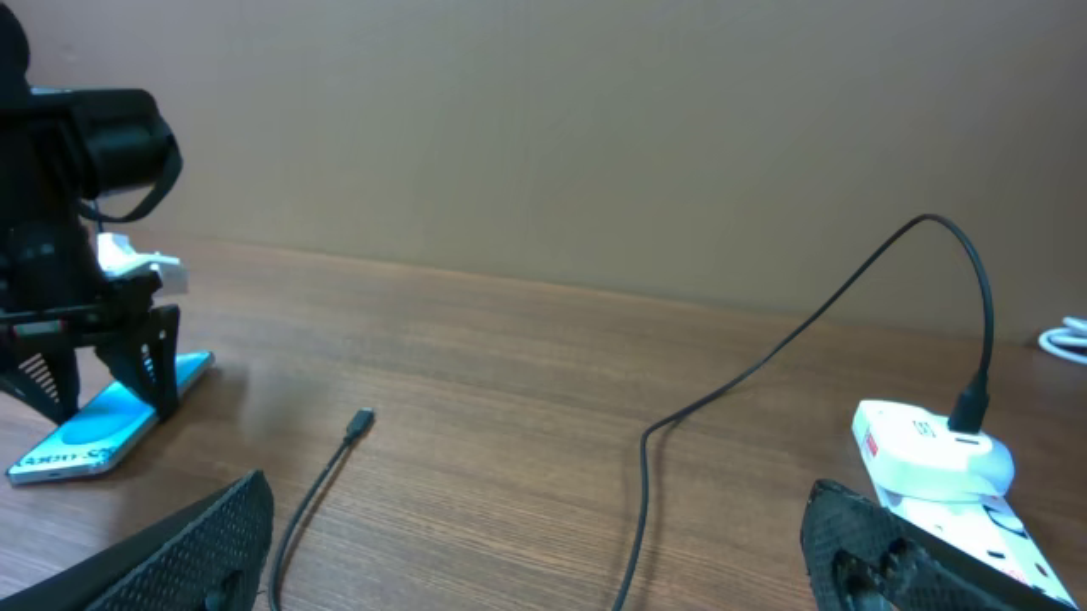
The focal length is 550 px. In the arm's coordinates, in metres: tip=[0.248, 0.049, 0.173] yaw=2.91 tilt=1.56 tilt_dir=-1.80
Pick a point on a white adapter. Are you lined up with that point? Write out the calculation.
White adapter: at (929, 464)
Where the gripper would land if it went straight down: below the image
Error right in the image ≈ 0.220 m
Error up in the image ≈ 0.169 m
Image right, in the arm's axes = (cos(yaw), sin(yaw)) = (cos(2.91), sin(2.91)) = (-0.973, 0.230)
Image up, in the arm's axes = (-sin(yaw), cos(yaw)) = (-0.230, -0.973)
Move = error right × image right + error up × image up = 0.220 × (-0.973, 0.230) + 0.169 × (-0.230, -0.973) = (-0.253, -0.114) m
Goal = tip + move = (0.248, 0.049) + (-0.253, -0.114) = (-0.005, -0.065) m
Length of the move = √((-0.253)² + (-0.114)²) = 0.277 m
Lined up (within 0.02 m)? 0.277 ≥ 0.02, so no
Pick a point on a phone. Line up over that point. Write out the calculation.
Phone: at (89, 443)
Where the gripper would land if it went straight down: below the image
Error right in the image ≈ -0.297 m
Error up in the image ≈ 0.215 m
Image right, in the arm's axes = (cos(yaw), sin(yaw)) = (cos(2.91), sin(2.91)) = (-0.973, 0.230)
Image up, in the arm's axes = (-sin(yaw), cos(yaw)) = (-0.230, -0.973)
Move = error right × image right + error up × image up = -0.297 × (-0.973, 0.230) + 0.215 × (-0.230, -0.973) = (0.240, -0.278) m
Goal = tip + move = (0.248, 0.049) + (0.240, -0.278) = (0.488, -0.229) m
Length of the move = √(0.240² + (-0.278)²) = 0.367 m
Already lined up (within 0.02 m)? 0.367 ≥ 0.02, so no
